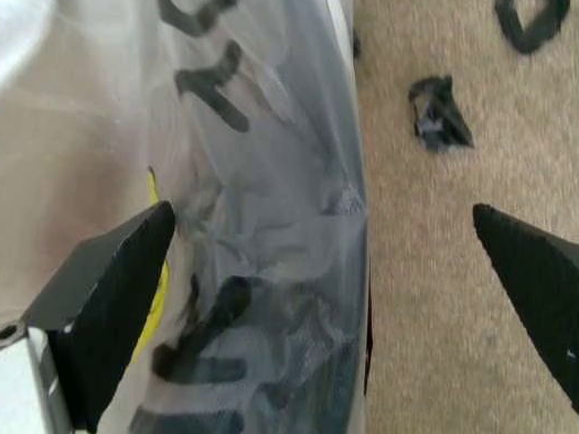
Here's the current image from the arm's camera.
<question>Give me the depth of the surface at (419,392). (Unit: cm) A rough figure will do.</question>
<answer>around 32 centimetres</answer>
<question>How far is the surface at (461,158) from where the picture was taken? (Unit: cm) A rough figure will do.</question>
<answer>around 34 centimetres</answer>
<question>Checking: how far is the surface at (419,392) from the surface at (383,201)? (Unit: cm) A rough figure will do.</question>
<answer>around 13 centimetres</answer>
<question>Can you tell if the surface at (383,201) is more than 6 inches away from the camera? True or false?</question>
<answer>true</answer>
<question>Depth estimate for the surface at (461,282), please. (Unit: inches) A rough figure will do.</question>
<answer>around 13 inches</answer>
